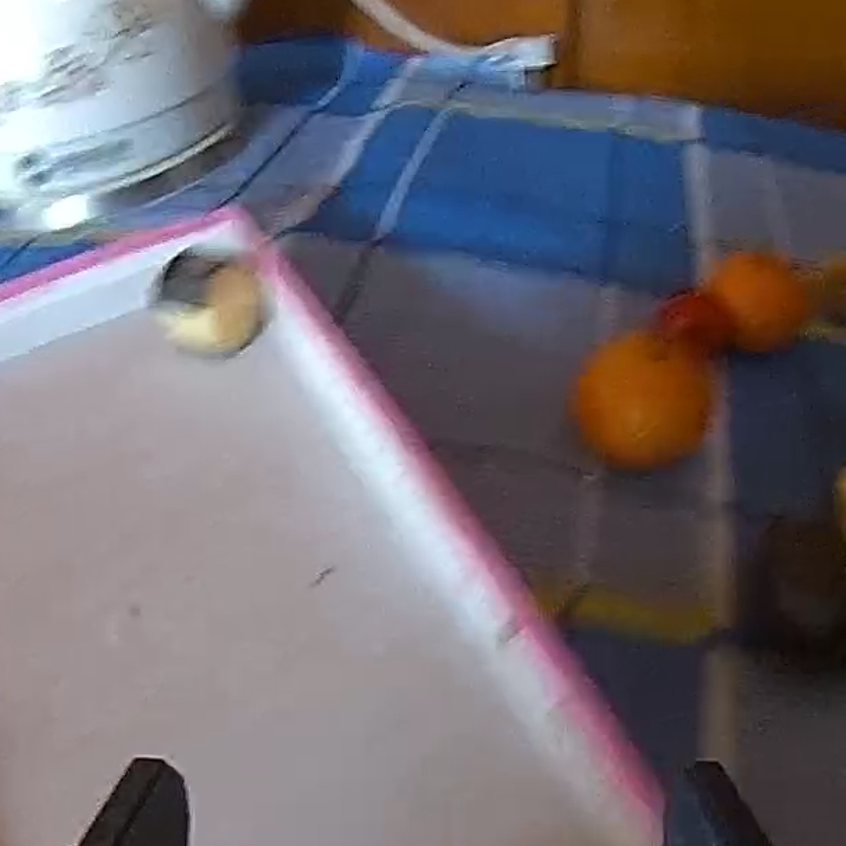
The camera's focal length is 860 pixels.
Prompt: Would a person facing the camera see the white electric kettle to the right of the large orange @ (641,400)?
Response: Yes.

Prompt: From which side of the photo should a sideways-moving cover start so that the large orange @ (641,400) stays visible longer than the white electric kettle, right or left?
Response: Left.

